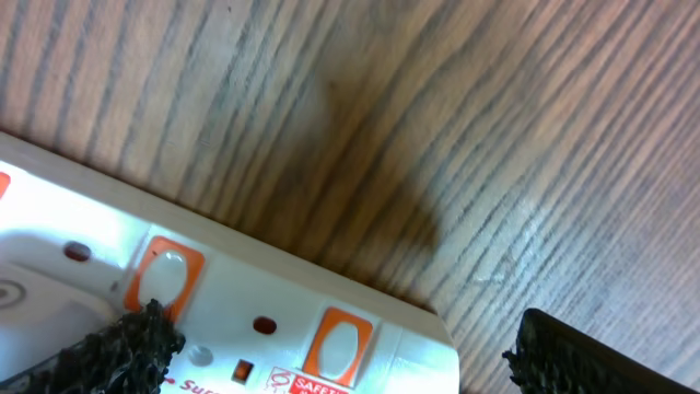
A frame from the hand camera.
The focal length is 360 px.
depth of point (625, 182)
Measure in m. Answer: 0.120 metres.
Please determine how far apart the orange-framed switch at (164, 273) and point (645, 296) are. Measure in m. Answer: 0.168 metres.
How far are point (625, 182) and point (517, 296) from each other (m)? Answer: 0.053 metres.
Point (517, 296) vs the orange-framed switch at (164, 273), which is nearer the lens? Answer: The orange-framed switch at (164, 273).
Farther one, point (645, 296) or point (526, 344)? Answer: Point (645, 296).
